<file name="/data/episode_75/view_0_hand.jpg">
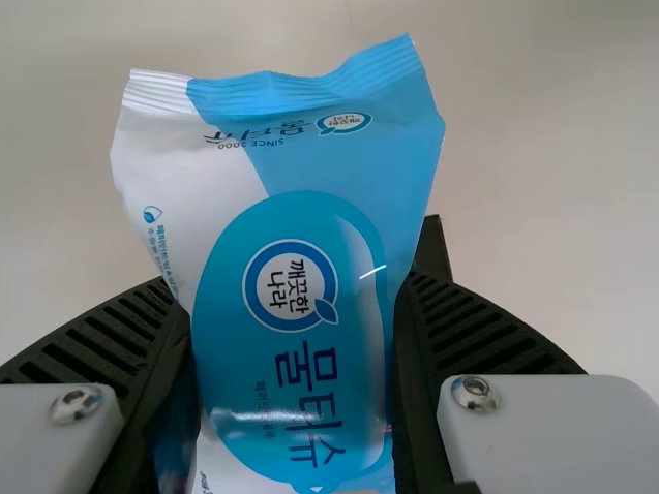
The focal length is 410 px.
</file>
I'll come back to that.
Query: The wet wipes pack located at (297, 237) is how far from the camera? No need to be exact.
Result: 9 centimeters
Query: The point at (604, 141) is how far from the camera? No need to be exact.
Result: 28 centimeters
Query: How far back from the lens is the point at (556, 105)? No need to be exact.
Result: 28 centimeters
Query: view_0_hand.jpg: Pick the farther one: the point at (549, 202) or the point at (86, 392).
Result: the point at (549, 202)
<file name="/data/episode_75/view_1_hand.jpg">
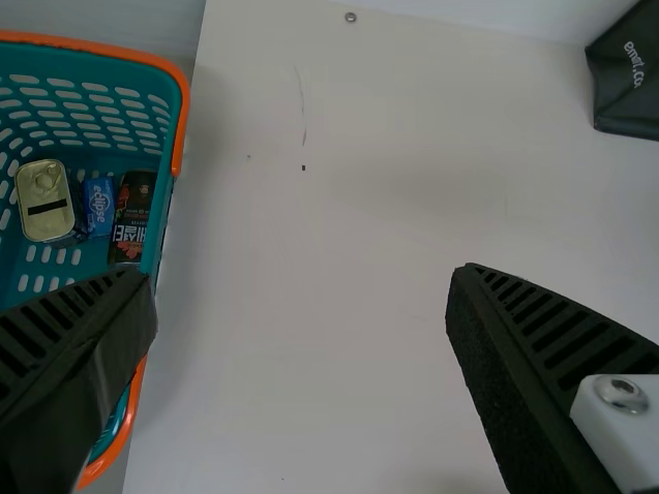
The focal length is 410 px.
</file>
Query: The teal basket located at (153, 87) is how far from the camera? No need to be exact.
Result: 40 centimeters
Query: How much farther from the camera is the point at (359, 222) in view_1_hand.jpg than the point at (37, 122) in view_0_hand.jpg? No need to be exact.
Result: 18 centimeters
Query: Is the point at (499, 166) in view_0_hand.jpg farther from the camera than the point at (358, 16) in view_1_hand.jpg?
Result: no
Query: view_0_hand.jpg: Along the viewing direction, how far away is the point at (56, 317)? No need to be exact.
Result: 24 centimeters
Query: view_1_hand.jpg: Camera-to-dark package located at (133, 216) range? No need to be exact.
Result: 46 centimeters
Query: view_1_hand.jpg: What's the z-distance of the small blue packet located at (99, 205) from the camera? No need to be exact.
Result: 50 centimeters
